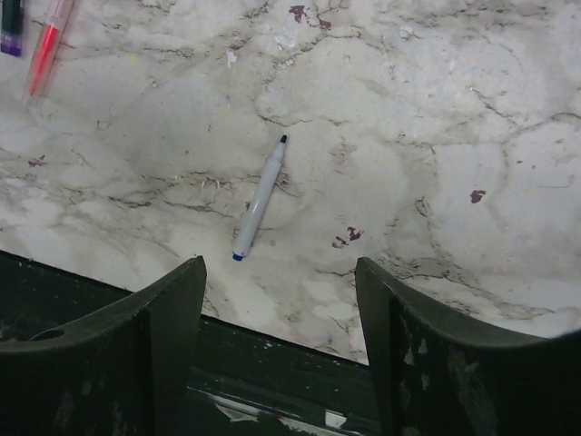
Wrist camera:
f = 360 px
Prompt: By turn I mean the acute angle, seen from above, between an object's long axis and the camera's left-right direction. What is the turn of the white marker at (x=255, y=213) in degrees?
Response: about 67 degrees

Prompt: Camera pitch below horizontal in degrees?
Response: about 73 degrees

